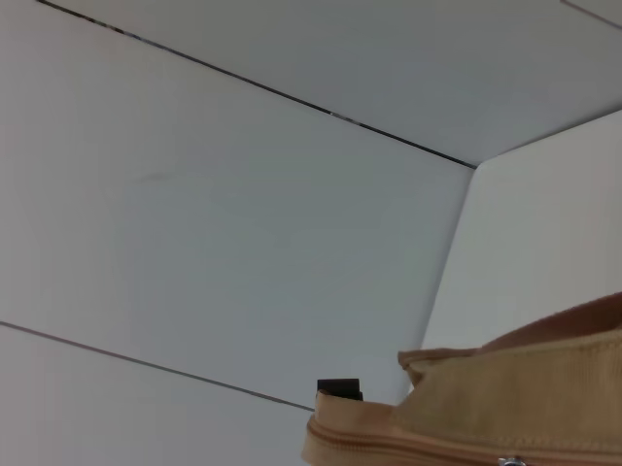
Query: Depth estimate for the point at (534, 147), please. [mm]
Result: Around 719 mm.
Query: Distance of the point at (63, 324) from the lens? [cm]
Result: I'd say 73.8 cm.
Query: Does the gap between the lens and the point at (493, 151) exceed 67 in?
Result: Nope
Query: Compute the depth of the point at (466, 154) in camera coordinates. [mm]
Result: The camera is 836 mm from the point at (466, 154).
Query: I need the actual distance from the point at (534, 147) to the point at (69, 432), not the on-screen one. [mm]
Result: Estimated: 668 mm.
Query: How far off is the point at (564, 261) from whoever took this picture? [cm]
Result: I'd estimate 58.5 cm.
